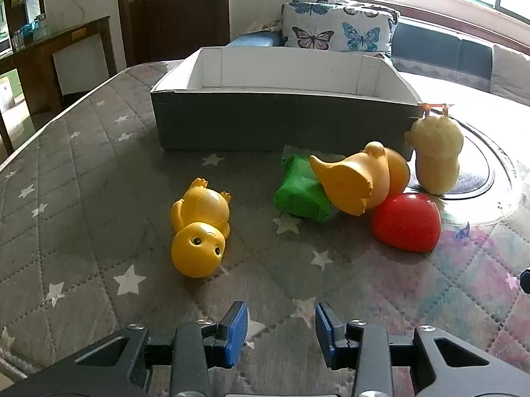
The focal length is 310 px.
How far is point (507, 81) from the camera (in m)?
1.461
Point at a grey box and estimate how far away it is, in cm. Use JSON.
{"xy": [280, 123], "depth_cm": 29.4}
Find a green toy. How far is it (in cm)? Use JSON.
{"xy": [301, 194], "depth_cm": 23.2}
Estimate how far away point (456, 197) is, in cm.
28.7
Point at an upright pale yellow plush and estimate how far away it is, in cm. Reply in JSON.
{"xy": [438, 156], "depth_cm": 25.6}
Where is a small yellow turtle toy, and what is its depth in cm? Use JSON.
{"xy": [200, 228], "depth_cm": 19.0}
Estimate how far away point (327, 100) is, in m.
0.273
